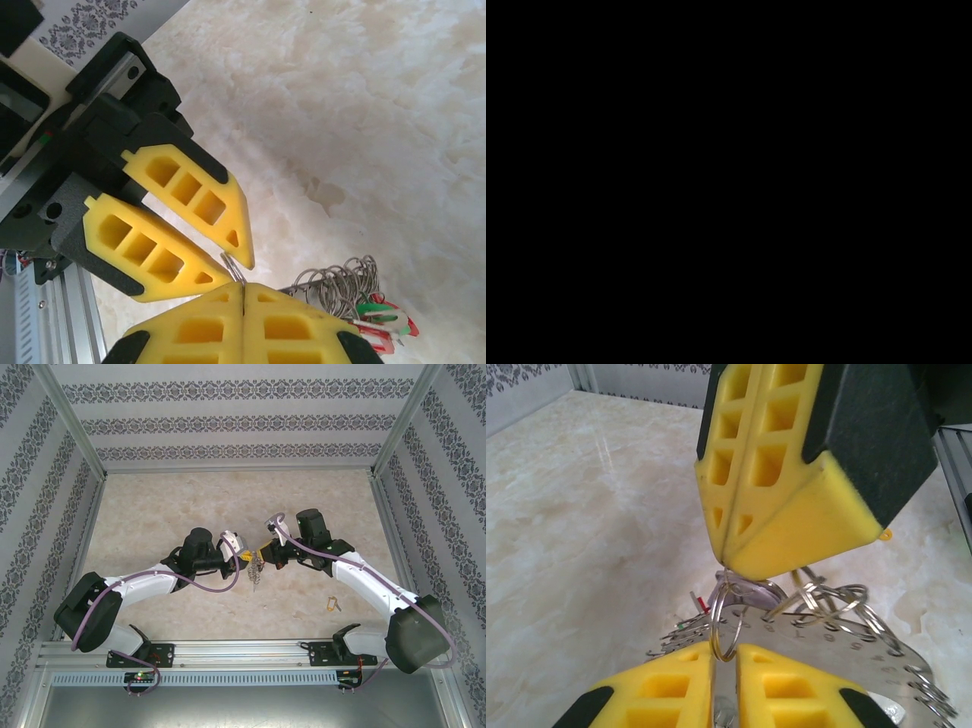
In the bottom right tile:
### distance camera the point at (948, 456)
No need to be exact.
47 cm

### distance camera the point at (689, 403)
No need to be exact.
65 cm

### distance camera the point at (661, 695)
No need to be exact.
7 cm

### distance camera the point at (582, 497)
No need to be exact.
38 cm

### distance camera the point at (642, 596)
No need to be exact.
28 cm

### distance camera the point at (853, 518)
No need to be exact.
7 cm

